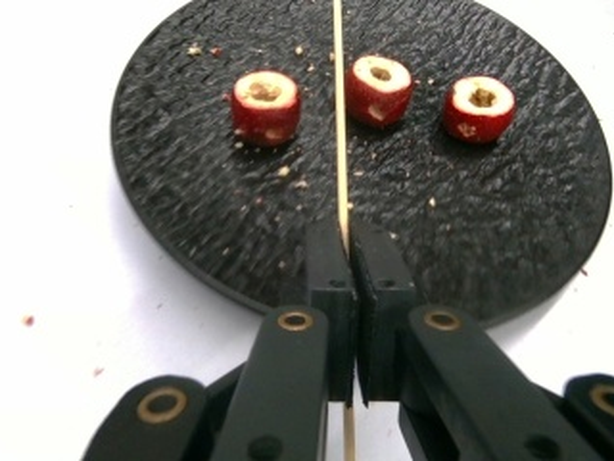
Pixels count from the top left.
Note to self: check how much farther point (192, 291) is from the camera than point (386, 317).
Answer:
77 mm.
For this image, determine the depth of the black round plate @ (183, 193). Answer "can't see it" if you can't see it.
Answer:
It's about 152 mm away.
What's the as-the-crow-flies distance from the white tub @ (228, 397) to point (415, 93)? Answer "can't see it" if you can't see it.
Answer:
can't see it
distance from camera to point (106, 381)?
Answer:
The depth is 134 mm.
